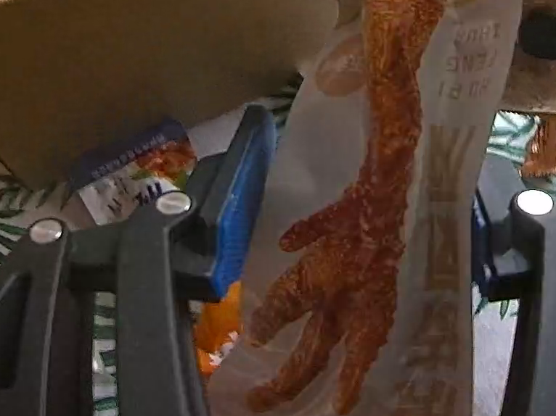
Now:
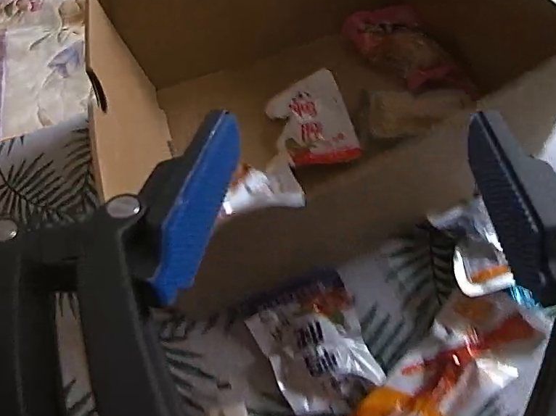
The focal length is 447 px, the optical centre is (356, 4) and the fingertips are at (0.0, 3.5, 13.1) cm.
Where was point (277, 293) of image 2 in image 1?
[117, 152]
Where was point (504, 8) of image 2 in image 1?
out of view
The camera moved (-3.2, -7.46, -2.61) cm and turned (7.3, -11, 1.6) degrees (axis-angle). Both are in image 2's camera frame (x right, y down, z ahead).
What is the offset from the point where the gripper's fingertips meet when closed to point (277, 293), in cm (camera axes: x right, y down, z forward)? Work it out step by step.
Match in image 1: (117, 152)
Lens distortion: too large to triangulate
Depth ≈ 22.5 cm
Right of the camera ≈ -4.7 cm
Down from the camera ≈ 17.5 cm
Offset = (right, down, depth) - fingertips = (-4.7, 17.5, 22.5) - (0.0, 3.5, 13.1) = (-4.7, 14.0, 9.4) cm
If I closed now, would that point be between the fingertips? no
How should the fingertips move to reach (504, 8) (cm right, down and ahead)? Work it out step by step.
Match in image 1: out of view, so can't triangulate
Depth ≈ 34.0 cm
Right of the camera ≈ 11.7 cm
Down from the camera ≈ 0.3 cm
Offset = (right, down, depth) - fingertips = (11.7, 0.3, 34.0) - (0.0, 3.5, 13.1) = (11.7, -3.2, 20.9) cm
If I closed now, would that point be between the fingertips? no
